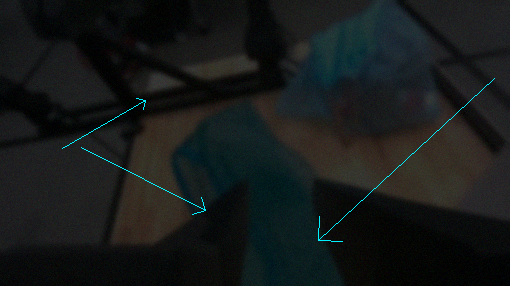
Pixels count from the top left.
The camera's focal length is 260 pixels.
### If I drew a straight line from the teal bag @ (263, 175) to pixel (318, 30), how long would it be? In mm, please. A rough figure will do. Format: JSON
{"answer_mm": 2101}

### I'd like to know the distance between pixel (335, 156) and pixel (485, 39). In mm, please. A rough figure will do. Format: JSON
{"answer_mm": 2078}

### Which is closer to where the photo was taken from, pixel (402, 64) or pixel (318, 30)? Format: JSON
{"answer": "pixel (402, 64)"}

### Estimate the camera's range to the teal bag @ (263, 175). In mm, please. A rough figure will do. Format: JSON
{"answer_mm": 425}

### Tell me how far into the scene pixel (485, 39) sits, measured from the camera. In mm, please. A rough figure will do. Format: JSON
{"answer_mm": 1792}

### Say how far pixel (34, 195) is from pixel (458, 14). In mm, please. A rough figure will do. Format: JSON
{"answer_mm": 3266}

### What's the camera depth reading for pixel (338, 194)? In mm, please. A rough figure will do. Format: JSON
{"answer_mm": 84}

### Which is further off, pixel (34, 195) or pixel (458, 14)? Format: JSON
{"answer": "pixel (458, 14)"}

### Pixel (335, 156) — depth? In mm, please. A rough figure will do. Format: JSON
{"answer_mm": 514}

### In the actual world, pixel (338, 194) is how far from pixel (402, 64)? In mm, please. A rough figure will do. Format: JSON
{"answer_mm": 501}

